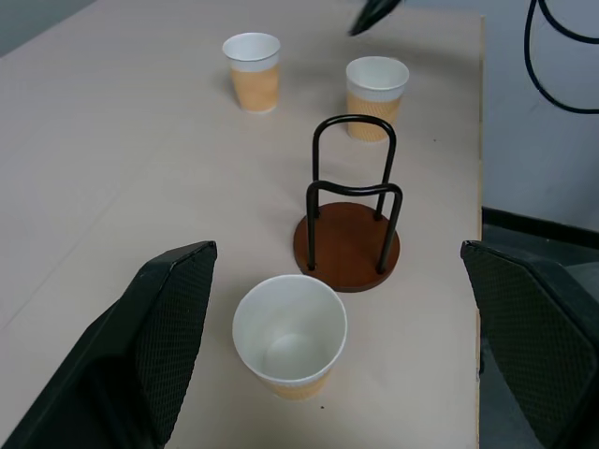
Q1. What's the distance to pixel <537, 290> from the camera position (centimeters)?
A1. 7.0 centimeters

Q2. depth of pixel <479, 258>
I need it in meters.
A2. 0.095 meters

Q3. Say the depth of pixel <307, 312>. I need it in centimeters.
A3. 27.5 centimeters

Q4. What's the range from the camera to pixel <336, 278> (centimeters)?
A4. 33.2 centimeters

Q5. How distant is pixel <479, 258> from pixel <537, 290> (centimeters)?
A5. 2.6 centimeters

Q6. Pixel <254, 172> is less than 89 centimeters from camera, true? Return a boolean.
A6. true

